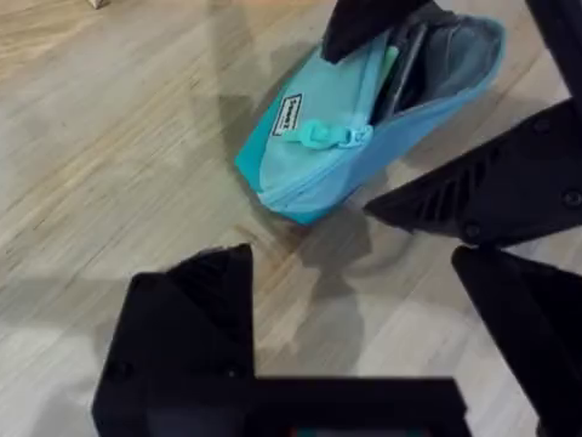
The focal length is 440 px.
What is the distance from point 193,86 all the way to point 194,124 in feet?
0.10

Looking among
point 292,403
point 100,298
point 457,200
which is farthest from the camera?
point 100,298

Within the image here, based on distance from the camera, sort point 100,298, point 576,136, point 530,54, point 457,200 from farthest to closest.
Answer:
point 530,54
point 100,298
point 457,200
point 576,136

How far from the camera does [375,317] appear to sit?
1.145ft

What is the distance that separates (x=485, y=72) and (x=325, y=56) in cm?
12.2

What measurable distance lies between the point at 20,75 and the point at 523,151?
12.11 inches

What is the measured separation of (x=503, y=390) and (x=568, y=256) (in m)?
0.15

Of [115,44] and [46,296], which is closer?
[46,296]

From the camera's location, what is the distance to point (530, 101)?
46.5 centimetres

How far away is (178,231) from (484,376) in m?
0.27

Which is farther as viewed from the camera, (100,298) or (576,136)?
(100,298)

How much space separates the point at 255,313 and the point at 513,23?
408 mm

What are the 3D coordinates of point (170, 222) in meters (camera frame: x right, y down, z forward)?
(-0.086, 0.003, 0.308)

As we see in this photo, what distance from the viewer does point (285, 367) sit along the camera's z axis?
0.31 m

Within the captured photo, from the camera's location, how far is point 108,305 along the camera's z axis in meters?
0.28

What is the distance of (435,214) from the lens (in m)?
0.20

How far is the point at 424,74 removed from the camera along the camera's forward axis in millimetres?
376

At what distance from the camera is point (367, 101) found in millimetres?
270

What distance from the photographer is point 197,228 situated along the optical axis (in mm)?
313

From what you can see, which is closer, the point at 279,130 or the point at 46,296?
the point at 46,296

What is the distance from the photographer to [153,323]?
11.6 centimetres

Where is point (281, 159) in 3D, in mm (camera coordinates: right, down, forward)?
(-6, -39, 297)

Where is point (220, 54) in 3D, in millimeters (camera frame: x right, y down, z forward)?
(-57, -132, 352)
